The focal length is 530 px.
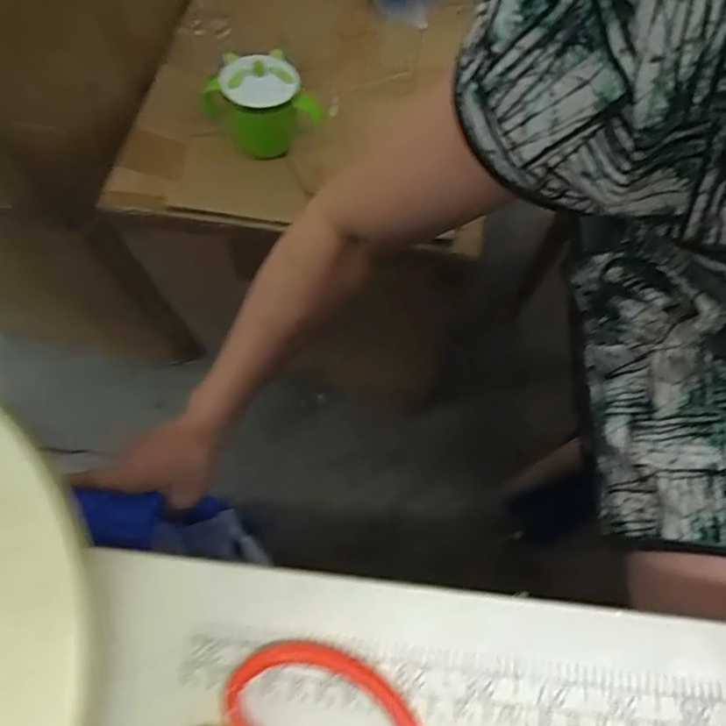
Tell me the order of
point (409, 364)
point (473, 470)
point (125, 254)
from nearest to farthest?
1. point (125, 254)
2. point (409, 364)
3. point (473, 470)

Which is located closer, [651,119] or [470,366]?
[651,119]

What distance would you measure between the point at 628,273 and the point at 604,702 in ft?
1.271

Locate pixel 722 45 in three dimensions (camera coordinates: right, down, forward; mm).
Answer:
(115, -102, 170)

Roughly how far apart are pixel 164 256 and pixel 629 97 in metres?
0.489

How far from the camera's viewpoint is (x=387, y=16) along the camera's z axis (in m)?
0.628

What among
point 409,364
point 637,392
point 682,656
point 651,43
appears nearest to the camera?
point 651,43

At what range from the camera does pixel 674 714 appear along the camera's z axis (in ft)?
0.629

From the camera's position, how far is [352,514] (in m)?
0.896

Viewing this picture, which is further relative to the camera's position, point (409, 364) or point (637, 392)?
point (409, 364)

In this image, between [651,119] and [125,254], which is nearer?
[651,119]

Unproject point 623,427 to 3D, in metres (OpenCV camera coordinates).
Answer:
(0.220, 0.054, 0.447)

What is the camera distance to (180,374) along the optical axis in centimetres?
100.3

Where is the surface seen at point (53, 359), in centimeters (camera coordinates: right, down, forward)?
(-59.1, -0.6, 101.1)

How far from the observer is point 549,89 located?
20.7 centimetres

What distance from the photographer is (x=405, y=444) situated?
89.5 cm

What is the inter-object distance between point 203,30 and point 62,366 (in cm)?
67.2

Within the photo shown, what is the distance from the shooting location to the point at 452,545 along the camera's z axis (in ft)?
2.922

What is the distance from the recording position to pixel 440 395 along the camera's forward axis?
0.882 m

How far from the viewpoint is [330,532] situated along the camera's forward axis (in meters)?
0.894

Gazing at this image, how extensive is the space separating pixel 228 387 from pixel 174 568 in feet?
0.768

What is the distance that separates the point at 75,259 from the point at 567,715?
0.650m

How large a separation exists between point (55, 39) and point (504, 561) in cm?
108.5
